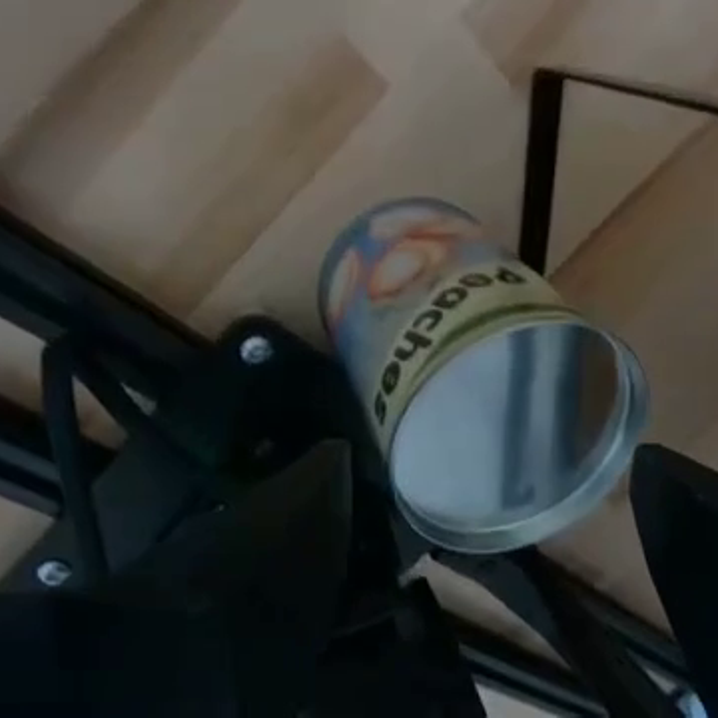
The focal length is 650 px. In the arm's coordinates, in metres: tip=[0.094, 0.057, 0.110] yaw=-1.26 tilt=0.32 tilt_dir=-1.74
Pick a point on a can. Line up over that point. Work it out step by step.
Can: pixel (503, 389)
Spot straight below the gripper: (434, 357)
Gap right in the picture ~ 0.017 m
Gap up in the picture ~ -0.012 m
Picture right, in the arm's axes = (cos(yaw), sin(yaw)) = (cos(-1.26), sin(-1.26)) = (0.306, -0.952)
Picture up, in the arm's axes = (-sin(yaw), cos(yaw)) = (0.952, 0.306)
Move = gap right * picture right + gap up * picture up = 0.017 * (0.306, -0.952) + (-0.012) * (0.952, 0.306) = (-0.006, -0.020) m
Target = tip + move = (0.094, 0.057) + (-0.006, -0.020) = (0.088, 0.037) m
Distance to move = sqrt((-0.006)**2 + (-0.020)**2) = 0.021 m
Lined up to begin with (within 0.02 m)? 0.021 >= 0.02, so no
